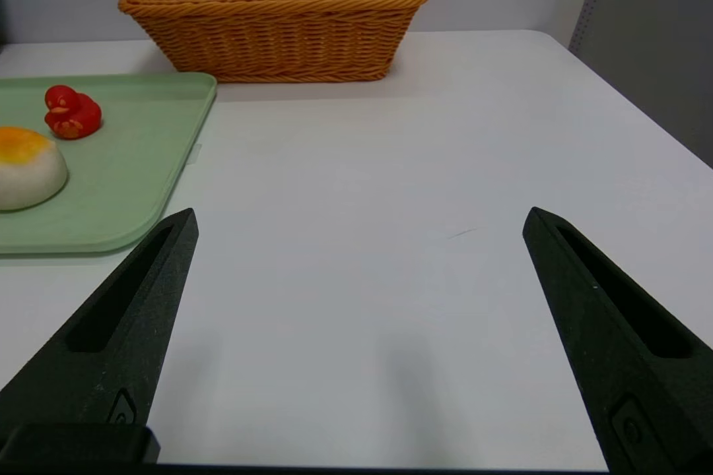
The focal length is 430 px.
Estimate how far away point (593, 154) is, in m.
0.341
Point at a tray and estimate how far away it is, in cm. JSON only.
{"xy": [160, 165], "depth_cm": 33.7}
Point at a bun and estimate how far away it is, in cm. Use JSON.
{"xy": [14, 167], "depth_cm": 28.4}
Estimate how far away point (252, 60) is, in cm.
43.6
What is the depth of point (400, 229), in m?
0.278
